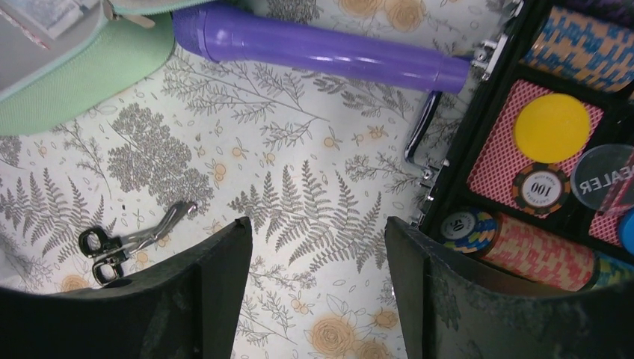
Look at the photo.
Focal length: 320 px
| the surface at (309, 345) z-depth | 32.0 centimetres |
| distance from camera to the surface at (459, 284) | 7.2 centimetres |
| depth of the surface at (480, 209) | 25.3 centimetres |
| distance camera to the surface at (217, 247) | 10.2 centimetres |
